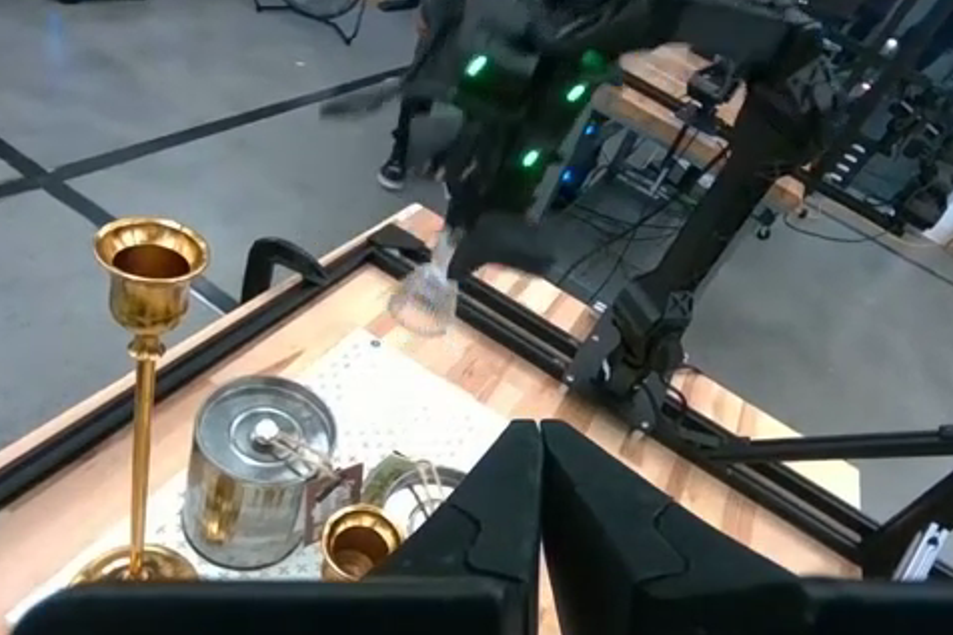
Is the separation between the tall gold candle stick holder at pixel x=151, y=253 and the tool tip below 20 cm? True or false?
true
